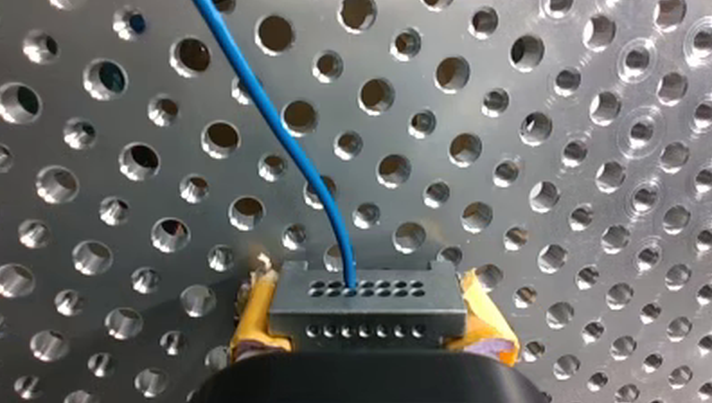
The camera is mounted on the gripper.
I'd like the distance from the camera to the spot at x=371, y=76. It's about 13.5 cm away.
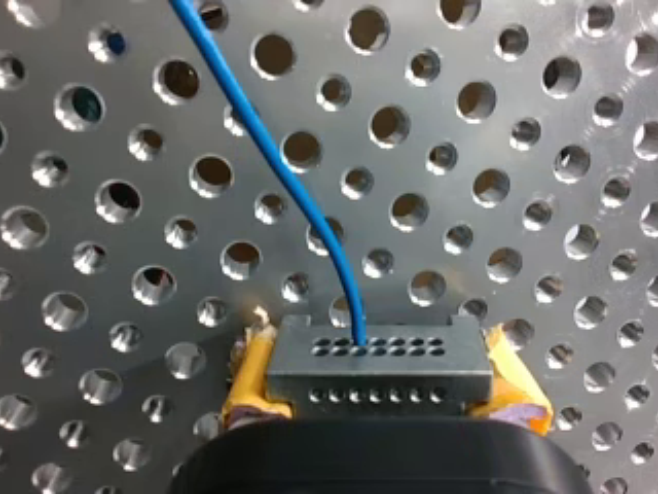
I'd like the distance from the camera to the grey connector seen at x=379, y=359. It's about 11.3 cm away.
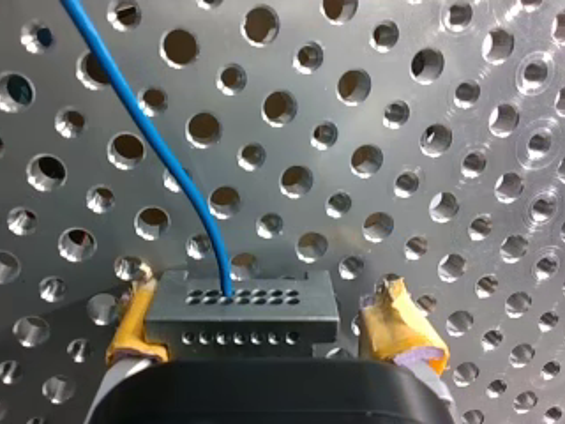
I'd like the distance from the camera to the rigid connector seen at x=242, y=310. It's about 11.4 cm away.
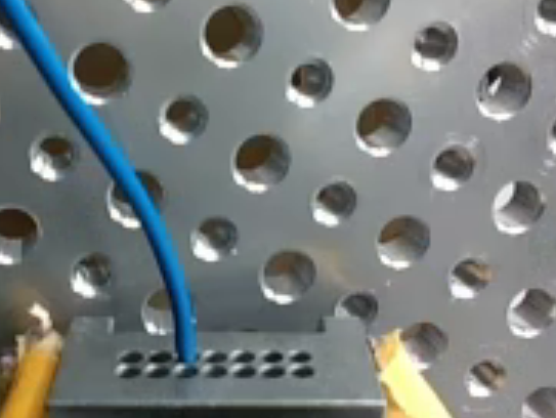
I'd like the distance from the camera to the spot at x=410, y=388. It's about 12.4 cm away.
